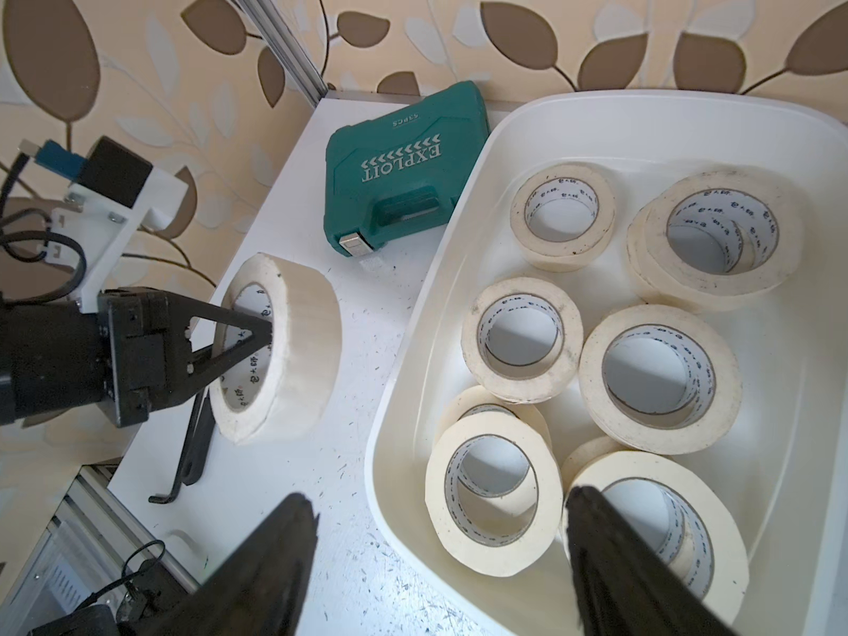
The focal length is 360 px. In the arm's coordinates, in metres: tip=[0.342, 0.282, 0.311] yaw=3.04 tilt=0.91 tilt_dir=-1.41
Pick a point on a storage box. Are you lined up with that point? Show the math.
Storage box: pixel (393, 396)
Where the gripper would land if lowered vertically: (521, 488)
Gap right in the picture: about -0.110 m
Gap up in the picture: about 0.074 m
Picture right, in the arm's axes = (cos(yaw), sin(yaw)) = (cos(3.04), sin(3.04)) = (-0.995, 0.101)
Picture up, in the arm's axes = (-sin(yaw), cos(yaw)) = (-0.101, -0.995)
Move = gap right * picture right + gap up * picture up = -0.110 * (-0.995, 0.101) + 0.074 * (-0.101, -0.995) = (0.102, -0.085) m
New position = tip + move = (0.342, 0.282) + (0.102, -0.085) = (0.444, 0.197) m
Distance to move = sqrt(0.102^2 + (-0.085)^2) = 0.133 m
Lined up (within 0.02 m)? 0.133 >= 0.02, so no
